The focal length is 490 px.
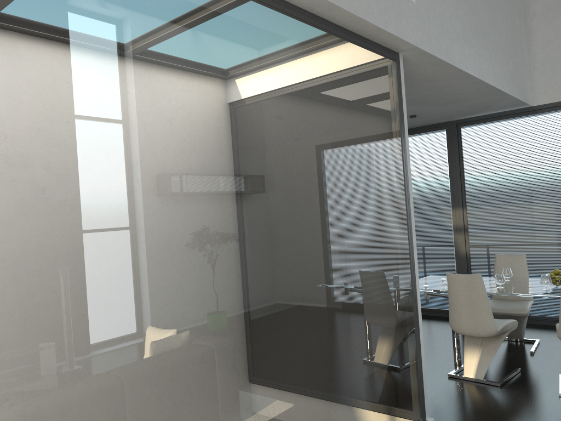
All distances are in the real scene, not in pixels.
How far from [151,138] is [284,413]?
143 cm

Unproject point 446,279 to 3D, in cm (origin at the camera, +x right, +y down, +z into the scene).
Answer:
(184, 77, 539)

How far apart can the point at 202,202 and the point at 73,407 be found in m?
0.88

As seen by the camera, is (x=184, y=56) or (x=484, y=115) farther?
(x=484, y=115)

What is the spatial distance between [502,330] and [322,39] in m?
3.03

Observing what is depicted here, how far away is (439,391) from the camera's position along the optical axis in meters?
4.13

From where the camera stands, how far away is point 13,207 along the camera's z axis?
1.46m

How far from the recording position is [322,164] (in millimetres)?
2712

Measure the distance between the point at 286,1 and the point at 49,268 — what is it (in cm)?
180

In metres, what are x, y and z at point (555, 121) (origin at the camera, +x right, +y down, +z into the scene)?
(3.32, -1.07, 5.86)

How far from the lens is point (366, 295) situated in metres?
2.99

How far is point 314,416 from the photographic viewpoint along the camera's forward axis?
2520mm

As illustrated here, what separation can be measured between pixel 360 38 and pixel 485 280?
10.6 ft

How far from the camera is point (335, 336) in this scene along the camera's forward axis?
271 centimetres

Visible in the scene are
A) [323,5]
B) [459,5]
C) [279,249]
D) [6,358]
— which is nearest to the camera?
[6,358]

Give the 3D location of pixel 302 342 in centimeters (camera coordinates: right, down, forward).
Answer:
(11, 68, 248)

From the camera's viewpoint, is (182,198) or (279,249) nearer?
(182,198)

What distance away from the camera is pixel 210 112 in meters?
2.09

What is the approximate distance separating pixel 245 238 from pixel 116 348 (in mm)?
754

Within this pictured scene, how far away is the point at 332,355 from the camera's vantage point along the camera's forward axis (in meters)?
2.68

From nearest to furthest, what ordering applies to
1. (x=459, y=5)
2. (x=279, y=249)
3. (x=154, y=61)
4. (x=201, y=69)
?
(x=154, y=61) < (x=201, y=69) < (x=279, y=249) < (x=459, y=5)

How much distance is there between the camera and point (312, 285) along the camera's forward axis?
2.57m

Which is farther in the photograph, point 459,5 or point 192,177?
point 459,5
